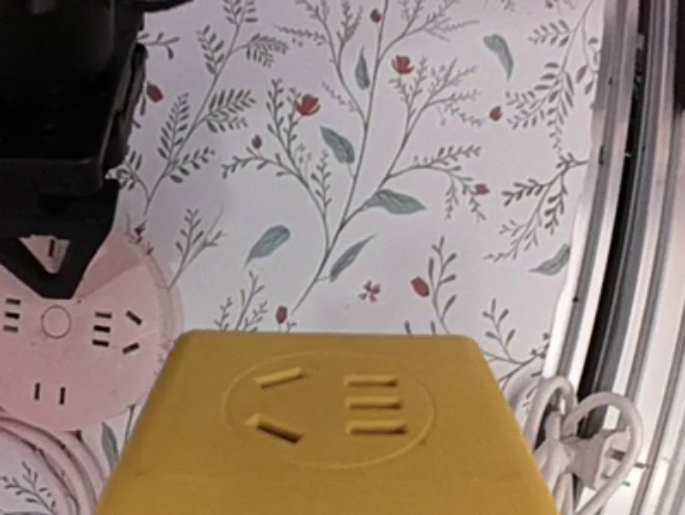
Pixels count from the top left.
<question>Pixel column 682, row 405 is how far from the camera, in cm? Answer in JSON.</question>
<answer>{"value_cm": 30.6}</answer>
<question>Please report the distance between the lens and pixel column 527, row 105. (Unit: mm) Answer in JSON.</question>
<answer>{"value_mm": 309}</answer>
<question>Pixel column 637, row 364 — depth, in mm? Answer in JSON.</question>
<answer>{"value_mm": 304}</answer>
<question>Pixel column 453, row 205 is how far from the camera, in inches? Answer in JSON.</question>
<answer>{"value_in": 11.8}</answer>
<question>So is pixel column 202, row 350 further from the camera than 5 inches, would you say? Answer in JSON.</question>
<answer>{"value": false}</answer>
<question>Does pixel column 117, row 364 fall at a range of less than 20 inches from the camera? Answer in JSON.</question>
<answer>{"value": true}</answer>
